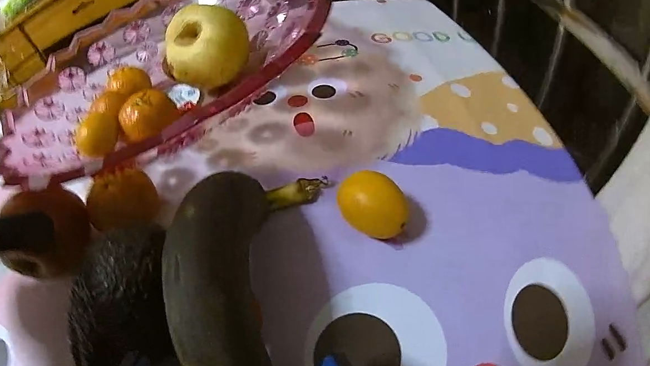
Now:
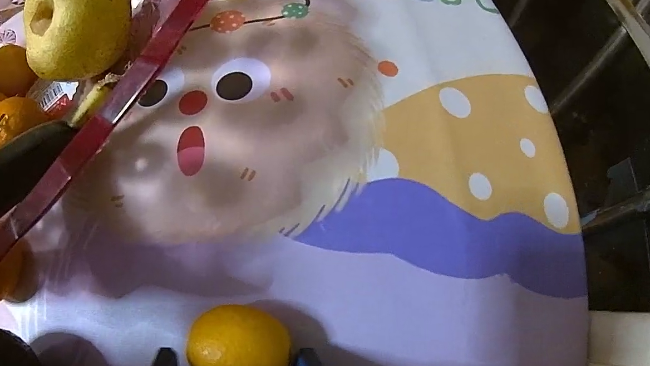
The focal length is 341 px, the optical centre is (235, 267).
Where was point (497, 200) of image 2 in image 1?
[502, 134]
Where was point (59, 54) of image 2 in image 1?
[206, 57]
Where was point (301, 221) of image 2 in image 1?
[389, 152]
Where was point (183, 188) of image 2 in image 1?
[303, 143]
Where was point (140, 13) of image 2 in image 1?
[249, 49]
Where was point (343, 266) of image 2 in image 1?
[422, 172]
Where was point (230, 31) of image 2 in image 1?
[311, 65]
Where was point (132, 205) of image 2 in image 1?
[263, 157]
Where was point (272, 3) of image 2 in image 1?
[333, 49]
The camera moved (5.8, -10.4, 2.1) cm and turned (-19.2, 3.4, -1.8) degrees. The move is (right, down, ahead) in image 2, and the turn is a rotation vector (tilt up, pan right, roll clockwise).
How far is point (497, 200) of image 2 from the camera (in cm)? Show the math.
Same point in image 1: (502, 134)
Lens distortion: too large to triangulate
Estimated depth: about 11.4 cm
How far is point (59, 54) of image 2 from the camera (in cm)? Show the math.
Same point in image 1: (206, 57)
Lens distortion: too large to triangulate
Estimated depth: about 12.3 cm
